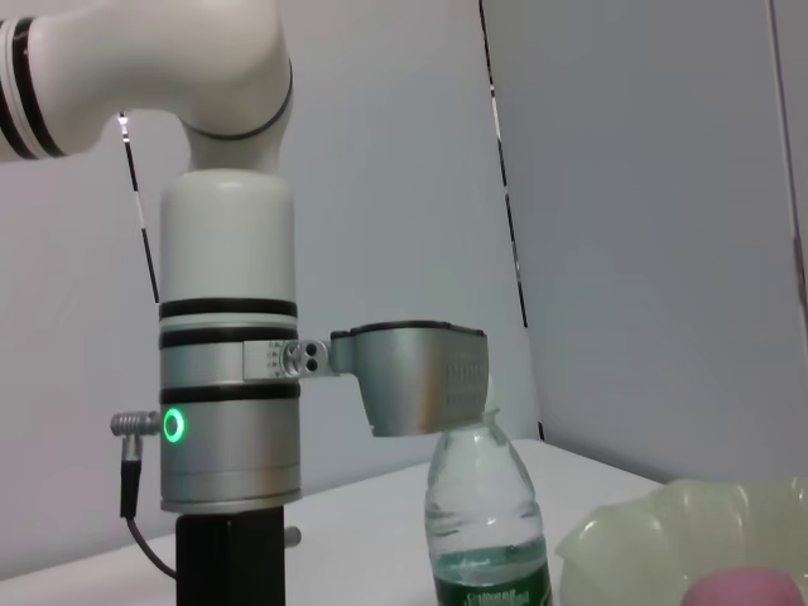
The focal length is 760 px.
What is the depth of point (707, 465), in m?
0.656
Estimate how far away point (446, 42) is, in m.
0.858
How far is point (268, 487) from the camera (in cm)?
31.8
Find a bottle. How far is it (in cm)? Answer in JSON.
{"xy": [484, 514], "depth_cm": 36.9}
